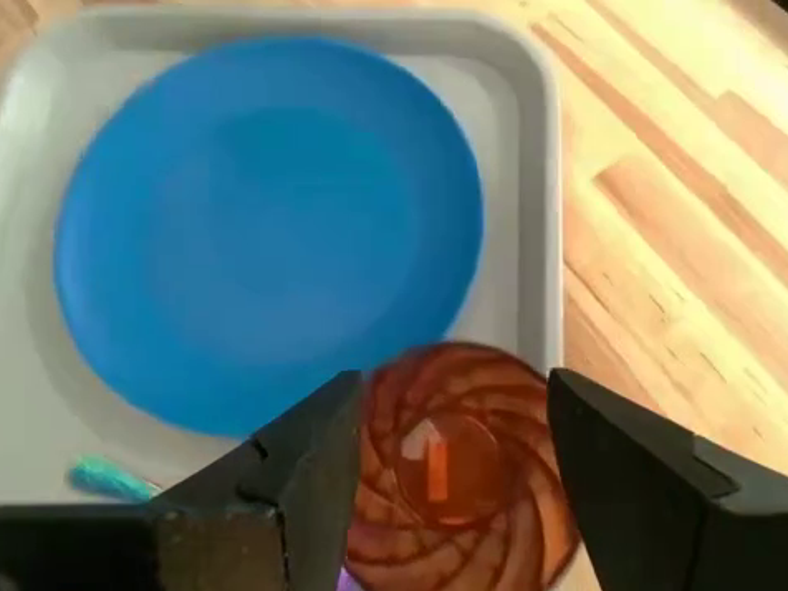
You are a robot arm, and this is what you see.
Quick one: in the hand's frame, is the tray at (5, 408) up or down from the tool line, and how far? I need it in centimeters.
You'd move 10.9 cm down.
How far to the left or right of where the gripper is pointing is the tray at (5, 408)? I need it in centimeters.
Roughly 24.1 cm to the left.
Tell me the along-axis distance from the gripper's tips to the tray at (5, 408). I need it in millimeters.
Roughly 164 mm.
